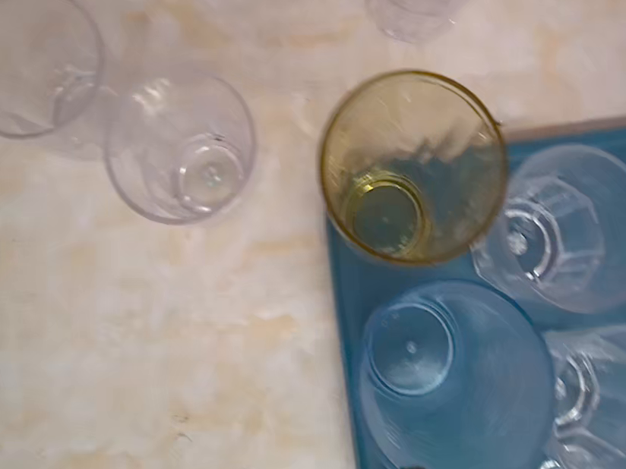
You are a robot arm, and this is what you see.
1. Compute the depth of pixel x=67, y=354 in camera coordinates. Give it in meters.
about 0.352 m
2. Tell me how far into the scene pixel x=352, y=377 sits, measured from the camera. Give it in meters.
about 0.344 m
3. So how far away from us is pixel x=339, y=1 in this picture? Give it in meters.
about 0.378 m
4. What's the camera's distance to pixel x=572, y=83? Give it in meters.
about 0.369 m
